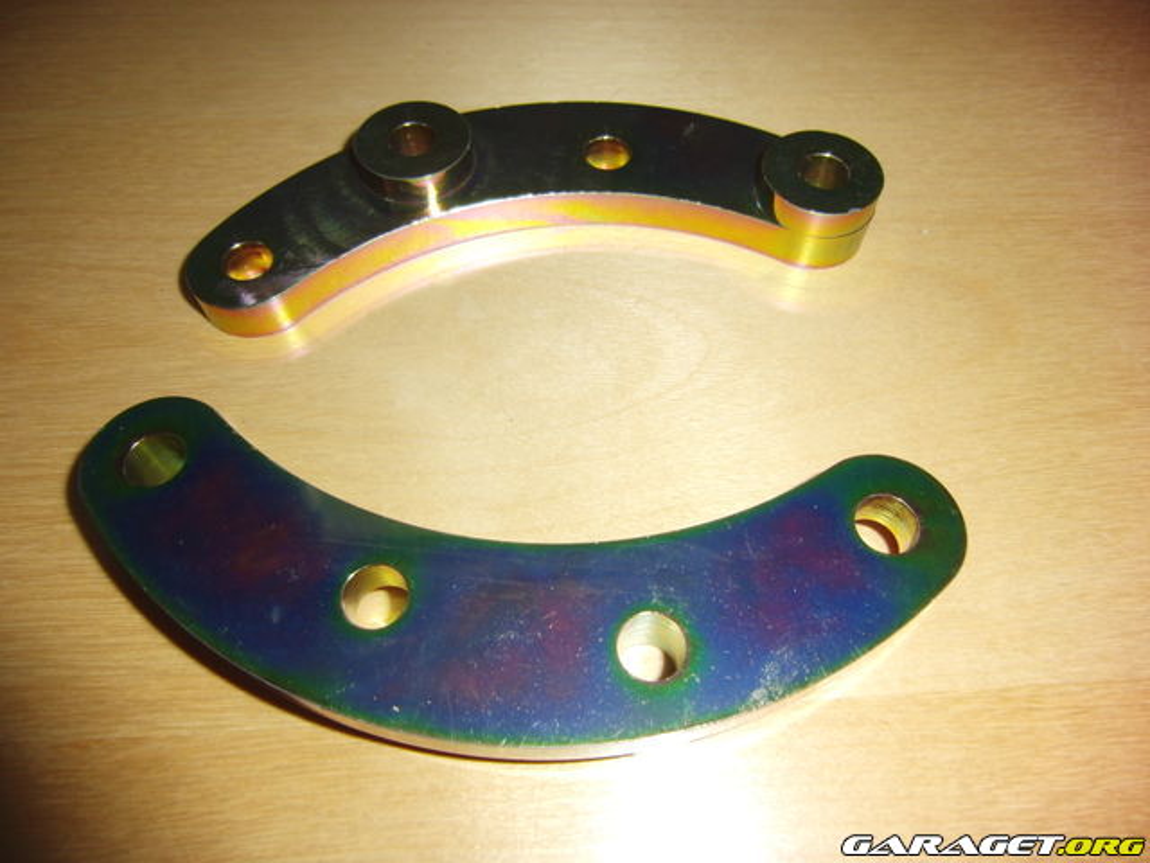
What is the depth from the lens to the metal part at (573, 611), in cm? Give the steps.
Edges: (72, 494), (963, 567)
Physical size parallel to the image plane ≈ 16.2 cm
Size in the image = sqrt((963 - 72)^2 + (567 - 494)^2) = 894 px
Focal length ≈ 800 px
Depth = focal length * physical size / size in the image = 800 * 16.2 / 894 = 14.5 cm
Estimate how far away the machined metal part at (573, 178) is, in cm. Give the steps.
Edges: (186, 255), (882, 168)
Physical size parallel to the image plane ≈ 17.1 cm
Size in the image = sqrt((882 - 186)^2 + (255 - 168)^2) = 701 px
Depth = focal length * physical size / size in the image = 800 * 17.1 / 701 = 19.5 cm
